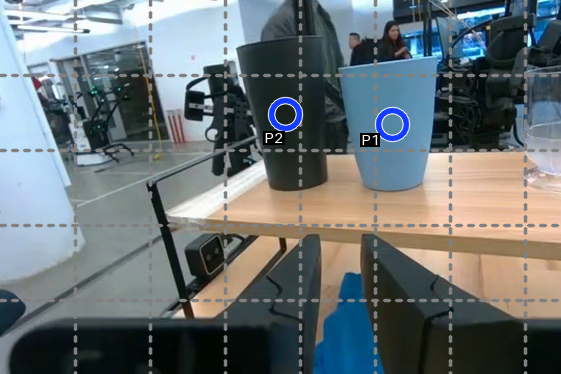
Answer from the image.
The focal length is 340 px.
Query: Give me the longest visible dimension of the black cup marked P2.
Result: 12.7 centimeters
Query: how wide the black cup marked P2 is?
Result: 6.3 centimeters
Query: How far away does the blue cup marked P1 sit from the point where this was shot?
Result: 25.4 centimeters
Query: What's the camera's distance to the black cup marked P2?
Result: 28.3 centimeters
